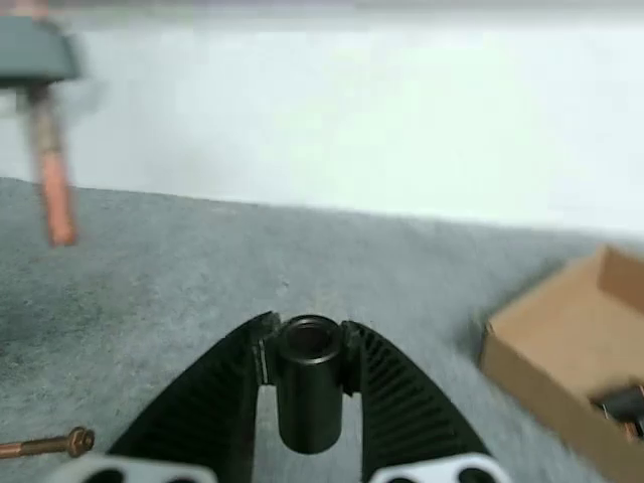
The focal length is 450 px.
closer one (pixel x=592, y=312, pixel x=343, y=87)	pixel x=592, y=312
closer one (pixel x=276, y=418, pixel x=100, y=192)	pixel x=276, y=418
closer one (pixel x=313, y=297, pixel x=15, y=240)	pixel x=313, y=297
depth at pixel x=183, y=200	23.6 inches
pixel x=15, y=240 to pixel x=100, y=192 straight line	4.9 inches
